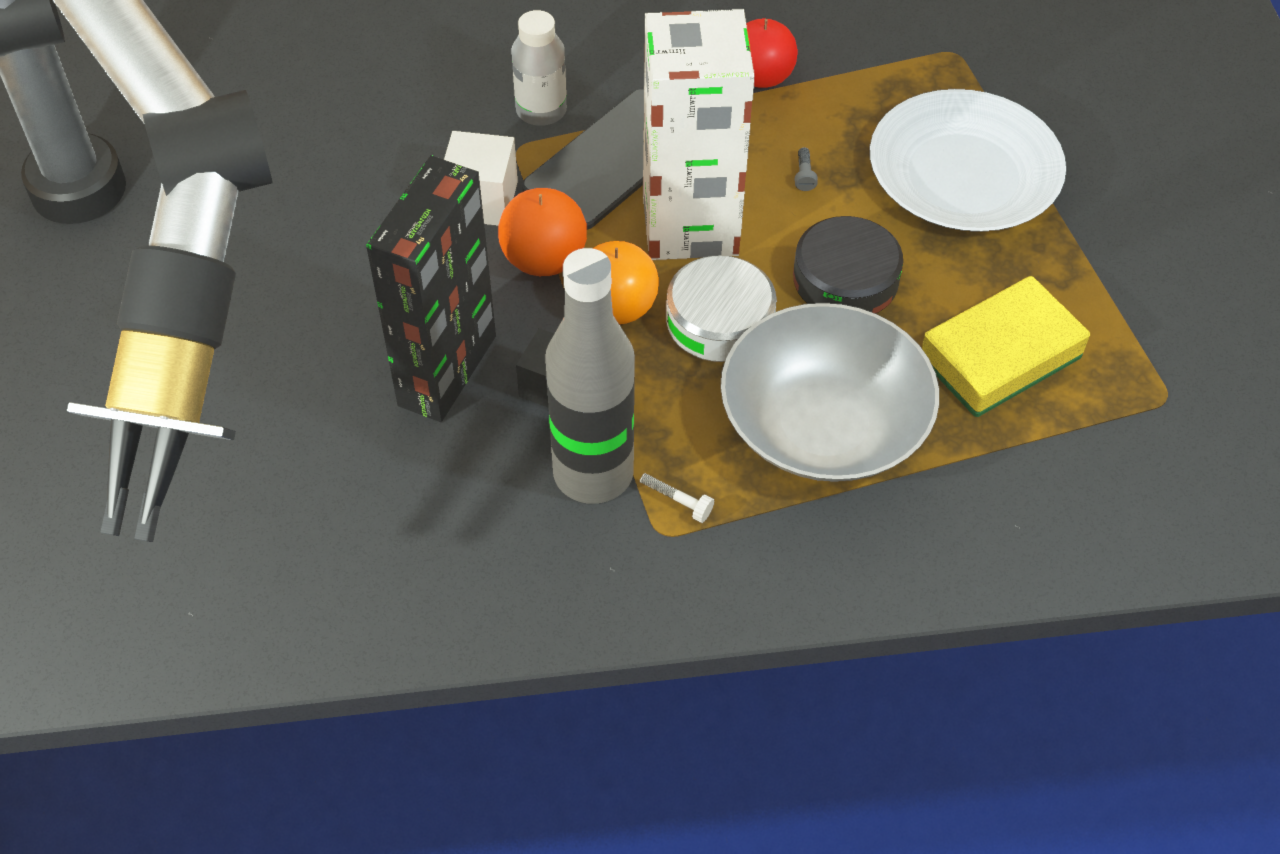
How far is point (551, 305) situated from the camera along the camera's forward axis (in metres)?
1.310

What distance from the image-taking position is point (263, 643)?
3.725 feet

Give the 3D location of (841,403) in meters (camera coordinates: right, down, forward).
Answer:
(0.154, -0.018, 1.249)

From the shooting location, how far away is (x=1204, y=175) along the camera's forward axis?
4.580 feet

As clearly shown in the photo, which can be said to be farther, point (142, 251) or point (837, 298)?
point (837, 298)

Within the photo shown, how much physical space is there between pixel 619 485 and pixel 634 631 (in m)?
0.113

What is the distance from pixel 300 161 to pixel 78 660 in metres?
0.482

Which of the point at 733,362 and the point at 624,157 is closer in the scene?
the point at 733,362

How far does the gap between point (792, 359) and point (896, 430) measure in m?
0.099

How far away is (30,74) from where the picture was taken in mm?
1240

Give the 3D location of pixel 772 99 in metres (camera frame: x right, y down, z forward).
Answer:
(0.117, -0.288, 1.443)

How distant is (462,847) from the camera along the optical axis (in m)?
1.740

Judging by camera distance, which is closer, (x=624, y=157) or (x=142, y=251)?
(x=142, y=251)

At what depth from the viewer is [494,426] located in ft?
4.074

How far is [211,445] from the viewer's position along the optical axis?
123.0 cm

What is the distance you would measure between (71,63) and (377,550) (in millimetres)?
596

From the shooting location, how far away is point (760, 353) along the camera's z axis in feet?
4.101
